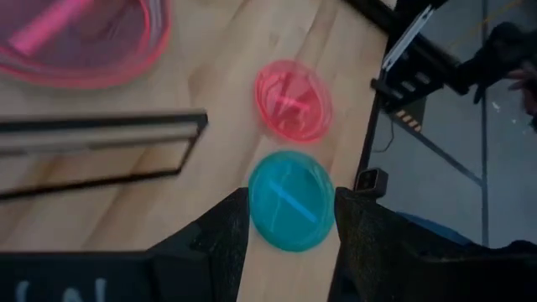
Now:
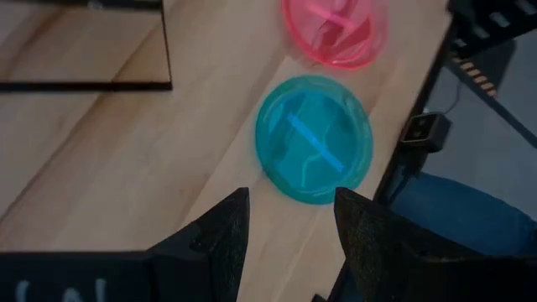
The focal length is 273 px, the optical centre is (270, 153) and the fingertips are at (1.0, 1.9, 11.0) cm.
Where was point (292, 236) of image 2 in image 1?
[285, 282]
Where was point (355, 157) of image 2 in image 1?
[323, 210]
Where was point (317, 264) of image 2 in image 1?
out of view
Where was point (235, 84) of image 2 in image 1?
[227, 163]
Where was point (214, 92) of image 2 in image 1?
[211, 172]
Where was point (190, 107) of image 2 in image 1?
[195, 186]
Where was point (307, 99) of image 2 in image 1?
[283, 169]
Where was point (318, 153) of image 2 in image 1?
[297, 210]
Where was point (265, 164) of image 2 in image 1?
[258, 224]
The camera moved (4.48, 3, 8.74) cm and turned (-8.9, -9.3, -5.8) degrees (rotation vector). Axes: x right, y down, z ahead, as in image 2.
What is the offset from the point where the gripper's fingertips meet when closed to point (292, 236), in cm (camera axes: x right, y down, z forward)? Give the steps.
Same point in image 1: (285, 282)
Lens distortion: small
Without the rotation = (285, 282) rotated by (8.9, 9.3, 5.8) degrees = (317, 238)
Parallax in x = 317 - 292 = 25 px
Pixels from centre = 317 - 270 = 47 px
Depth = (focal length × move right - pixels from centre × move ahead) / parallax = (273 × 4.48 - 47 × 8.74) / 25 = (1223.04 - 410.78) / 25 = 812.26 / 25 = 32.5 cm
Right of the camera = (x - centre x) × depth / focal length = (292 - 270) × 32.5 / 273 = 2.6 cm
Down from the camera = (y - centre y) × depth / focal length = (236 - 153) × 32.5 / 273 = 9.9 cm
From the fingertips = (right, down, depth) - fingertips = (2.6, 9.9, 32.5) - (1.0, 1.9, 11.0) = (1.6, 8.0, 21.5) cm
Between the fingers? no
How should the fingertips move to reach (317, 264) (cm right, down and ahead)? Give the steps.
Same point in image 1: out of view, so can't triangulate
Estimated depth ≈ 33.3 cm
Right of the camera = (x - centre x) × depth / focal length = (317 - 270) × 33.3 / 273 = 5.7 cm
Down from the camera = (y - centre y) × depth / focal length = (264 - 153) × 33.3 / 273 = 13.5 cm
From the fingertips = (right, down, depth) - fingertips = (5.7, 13.5, 33.3) - (1.0, 1.9, 11.0) = (4.7, 11.6, 22.3) cm
Between the fingers? no
